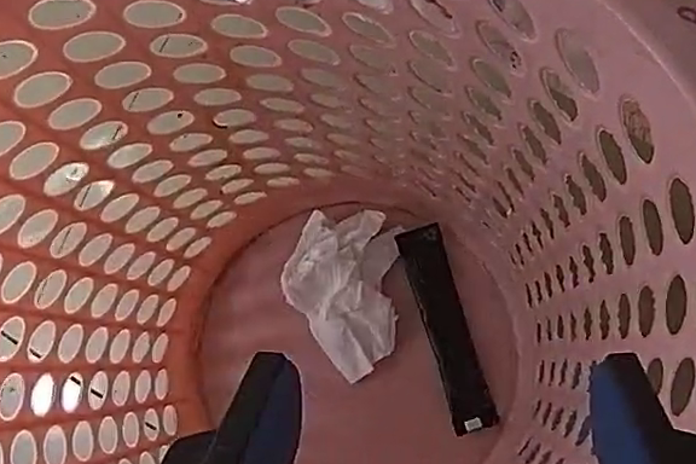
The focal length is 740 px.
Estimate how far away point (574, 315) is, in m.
0.267
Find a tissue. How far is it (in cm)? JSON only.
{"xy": [330, 279], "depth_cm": 34.1}
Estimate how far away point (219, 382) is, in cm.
34.7
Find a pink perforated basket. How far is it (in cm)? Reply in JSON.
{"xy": [222, 44], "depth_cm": 22.8}
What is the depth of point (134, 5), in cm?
19.5
